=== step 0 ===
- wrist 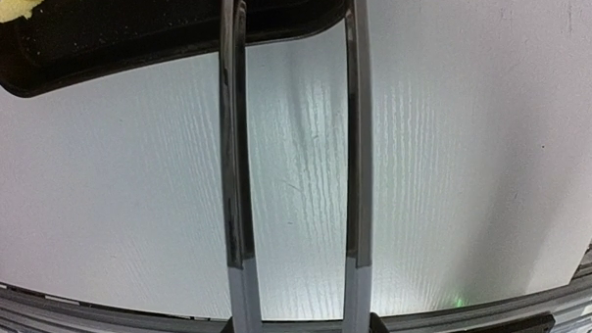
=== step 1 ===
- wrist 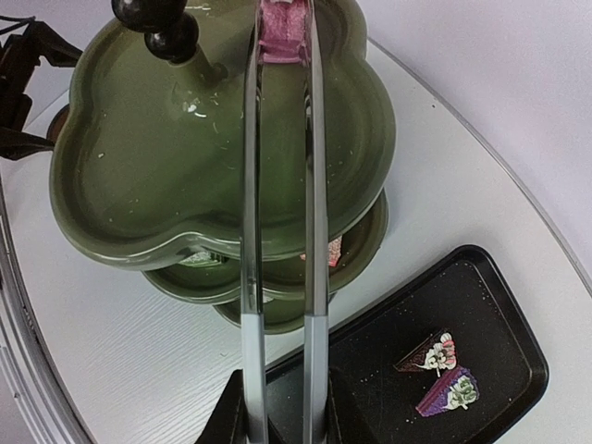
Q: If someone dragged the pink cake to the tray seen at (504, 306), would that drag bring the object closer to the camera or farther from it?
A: Farther.
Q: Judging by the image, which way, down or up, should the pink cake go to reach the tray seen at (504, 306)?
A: Down.
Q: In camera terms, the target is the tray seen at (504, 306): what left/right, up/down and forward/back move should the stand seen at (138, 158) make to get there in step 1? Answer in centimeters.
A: 35.1 centimeters right / 13.9 centimeters down / 17.9 centimeters forward.
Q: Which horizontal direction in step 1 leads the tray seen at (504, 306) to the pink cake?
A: Left.
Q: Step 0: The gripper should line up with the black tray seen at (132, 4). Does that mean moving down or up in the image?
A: Up.
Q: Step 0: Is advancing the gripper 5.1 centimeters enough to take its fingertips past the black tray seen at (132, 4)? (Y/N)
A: N.
